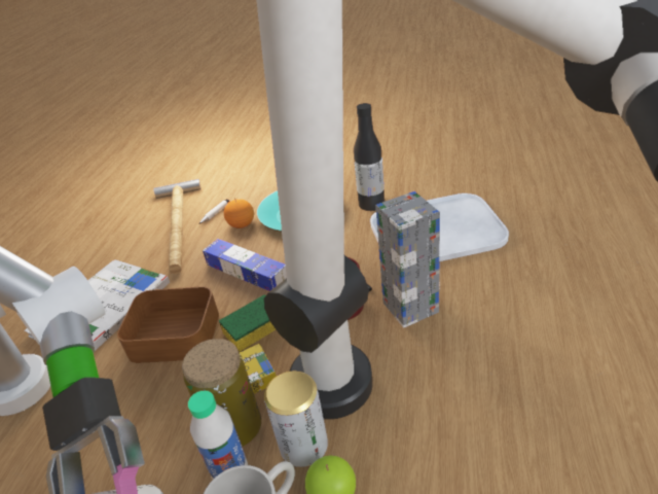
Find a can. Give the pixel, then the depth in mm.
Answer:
[296,418], 642 mm

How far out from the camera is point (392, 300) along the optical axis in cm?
89.0

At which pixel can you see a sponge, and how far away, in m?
[247,324], 0.891 m

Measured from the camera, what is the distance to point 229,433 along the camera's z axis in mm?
657

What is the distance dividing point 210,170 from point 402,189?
523mm

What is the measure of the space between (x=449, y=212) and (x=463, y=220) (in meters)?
0.041

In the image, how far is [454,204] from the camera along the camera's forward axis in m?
1.153

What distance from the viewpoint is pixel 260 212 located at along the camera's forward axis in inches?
46.67

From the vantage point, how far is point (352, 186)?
4.157 feet

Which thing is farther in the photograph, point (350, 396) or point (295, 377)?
point (350, 396)

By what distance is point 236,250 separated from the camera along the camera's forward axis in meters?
1.050

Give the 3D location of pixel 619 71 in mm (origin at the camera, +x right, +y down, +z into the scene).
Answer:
(254, -153, 459)

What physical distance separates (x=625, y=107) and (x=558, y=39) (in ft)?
0.272

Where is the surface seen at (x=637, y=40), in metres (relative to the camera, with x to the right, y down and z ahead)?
(0.259, -0.173, 0.440)

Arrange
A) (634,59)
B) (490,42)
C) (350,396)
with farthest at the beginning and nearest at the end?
1. (490,42)
2. (350,396)
3. (634,59)

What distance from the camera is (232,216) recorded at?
1142 mm

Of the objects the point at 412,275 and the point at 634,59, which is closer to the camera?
the point at 634,59

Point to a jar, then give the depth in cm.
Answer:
(224, 384), 66.7 cm

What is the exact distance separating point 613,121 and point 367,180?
2.400ft

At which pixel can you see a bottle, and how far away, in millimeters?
(368, 162), 1102 millimeters

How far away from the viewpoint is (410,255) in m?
0.803
